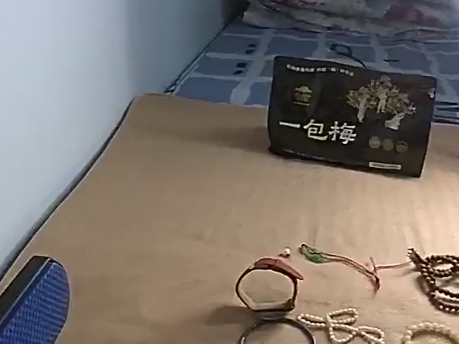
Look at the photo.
<question>Is the black snack bag at pixel (341,114) narrow enough to fit between gripper fingers opened all the way to 2 in? Return a boolean.</question>
<answer>False</answer>
<question>To place the black snack bag at pixel (341,114) at the horizontal centre of the image, should we move it left or right?</question>
<answer>Left.</answer>
